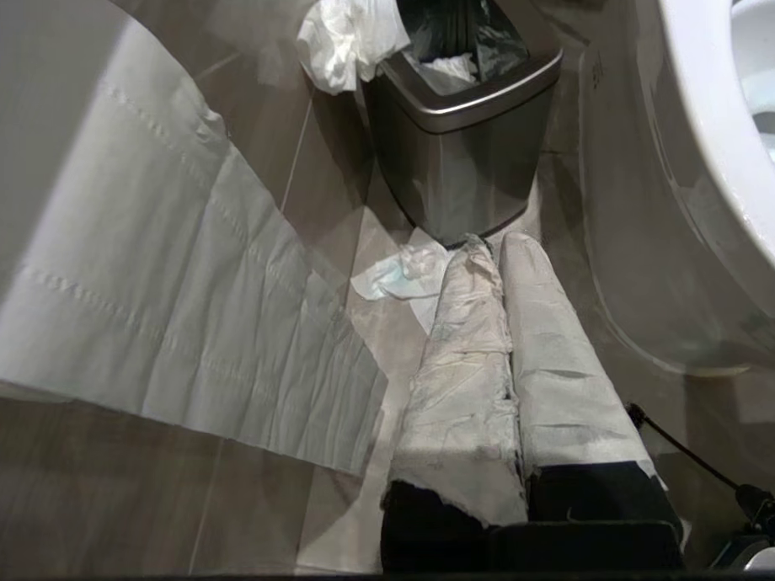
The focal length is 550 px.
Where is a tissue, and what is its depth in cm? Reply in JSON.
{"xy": [352, 34], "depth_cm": 55.1}
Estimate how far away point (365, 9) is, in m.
0.546
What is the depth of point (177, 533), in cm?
38.2
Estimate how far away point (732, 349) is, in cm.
63.6
